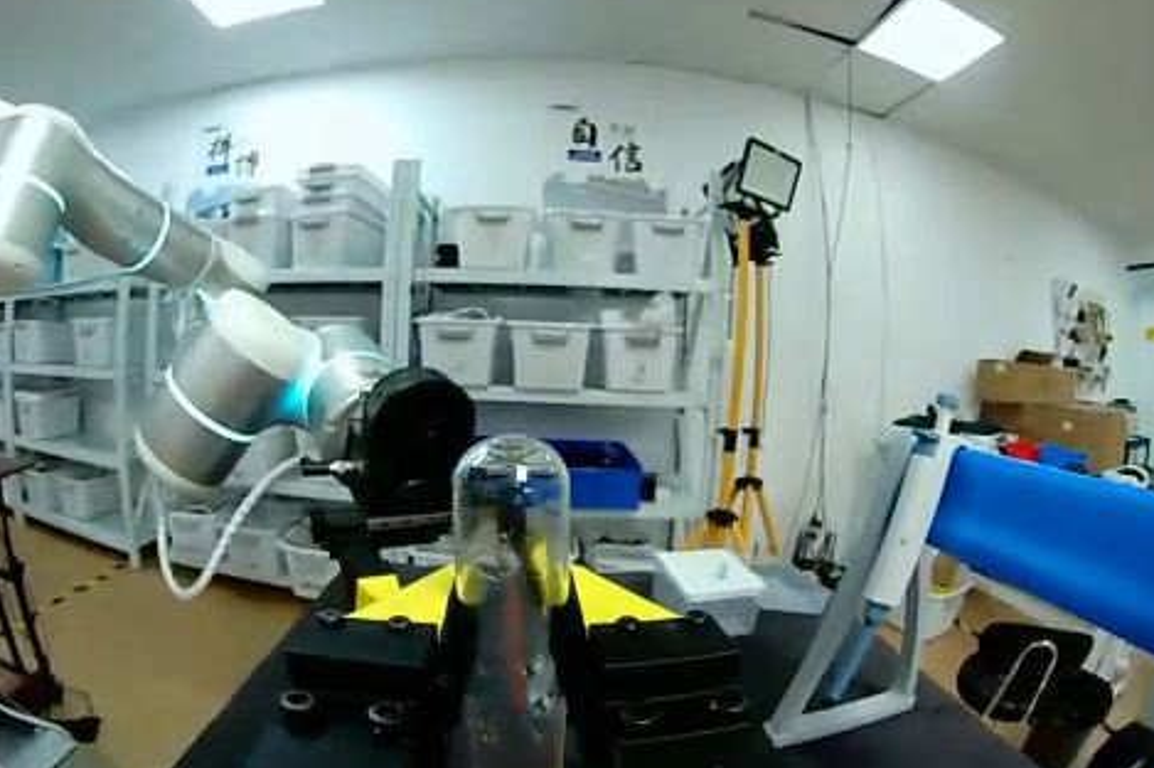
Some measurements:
Question: What depth does the camera see the white box @ (547, 348) at?
Answer: It's about 1.75 m away.

Question: How wide is the white box @ (547, 348) from the gripper's point of view?
Answer: Just about 0.24 m.

